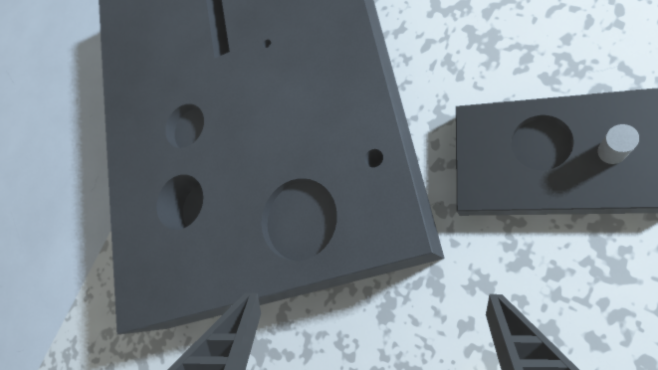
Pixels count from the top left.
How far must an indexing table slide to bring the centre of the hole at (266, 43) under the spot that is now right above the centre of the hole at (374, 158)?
7.9 centimeters

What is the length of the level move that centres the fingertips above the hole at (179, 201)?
11.0 centimeters

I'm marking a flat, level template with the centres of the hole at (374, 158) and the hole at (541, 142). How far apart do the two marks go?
6.4 centimeters

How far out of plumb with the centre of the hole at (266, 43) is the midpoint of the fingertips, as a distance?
13.0 centimeters

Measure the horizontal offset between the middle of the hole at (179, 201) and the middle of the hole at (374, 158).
9.3 centimeters

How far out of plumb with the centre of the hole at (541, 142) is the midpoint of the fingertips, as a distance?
8.2 centimeters

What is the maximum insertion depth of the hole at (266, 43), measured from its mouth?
0.4 centimeters

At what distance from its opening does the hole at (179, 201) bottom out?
1.8 centimeters

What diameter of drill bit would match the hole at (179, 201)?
2.6 centimeters

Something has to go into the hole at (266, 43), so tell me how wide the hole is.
0.4 centimeters

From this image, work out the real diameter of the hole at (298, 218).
3.4 centimeters

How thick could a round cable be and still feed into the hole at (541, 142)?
2.3 centimeters

